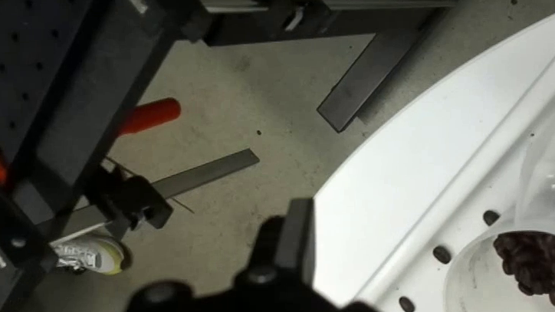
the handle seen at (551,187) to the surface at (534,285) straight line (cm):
10.3
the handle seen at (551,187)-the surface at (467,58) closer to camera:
handle seen at (551,187)
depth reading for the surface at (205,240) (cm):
148.6
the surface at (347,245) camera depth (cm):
38.7
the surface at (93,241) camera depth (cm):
161.8
